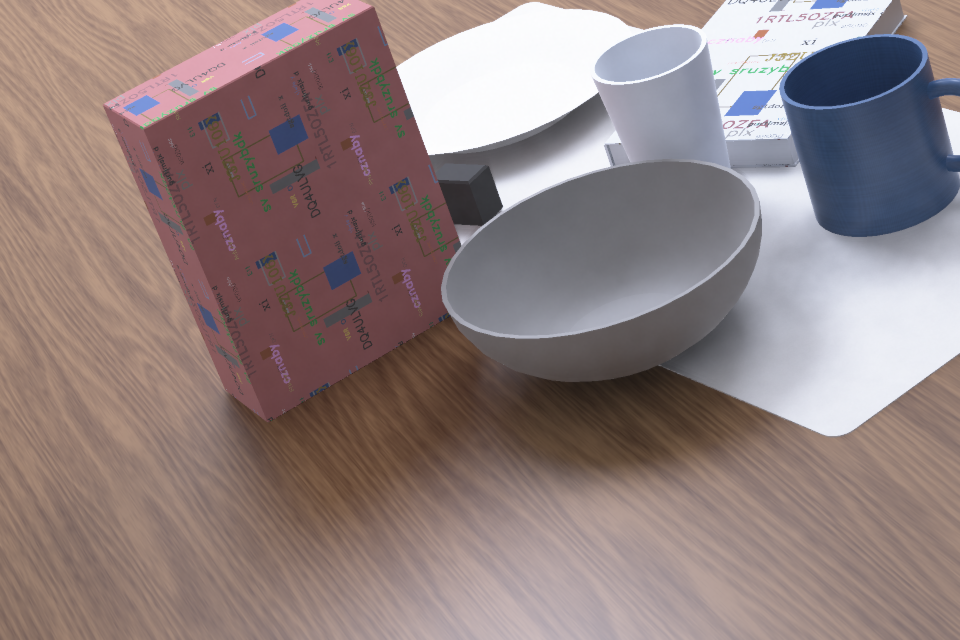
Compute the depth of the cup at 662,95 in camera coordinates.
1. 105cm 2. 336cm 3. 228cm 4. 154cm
4
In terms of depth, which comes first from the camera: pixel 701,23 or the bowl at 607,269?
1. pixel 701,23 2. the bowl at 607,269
2
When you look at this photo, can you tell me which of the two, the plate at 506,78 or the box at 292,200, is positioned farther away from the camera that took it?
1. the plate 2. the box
1
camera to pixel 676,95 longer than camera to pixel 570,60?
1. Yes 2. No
2
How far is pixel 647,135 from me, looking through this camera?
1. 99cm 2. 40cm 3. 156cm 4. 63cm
3
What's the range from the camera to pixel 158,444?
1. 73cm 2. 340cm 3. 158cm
3
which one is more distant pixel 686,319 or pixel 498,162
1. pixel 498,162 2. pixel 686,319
1
